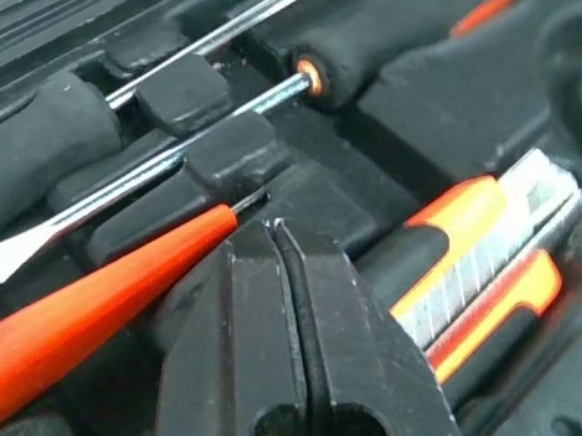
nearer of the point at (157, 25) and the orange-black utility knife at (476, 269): the orange-black utility knife at (476, 269)
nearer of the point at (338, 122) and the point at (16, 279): the point at (16, 279)
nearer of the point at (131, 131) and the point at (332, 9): the point at (131, 131)
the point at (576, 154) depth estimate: 13.6 centimeters
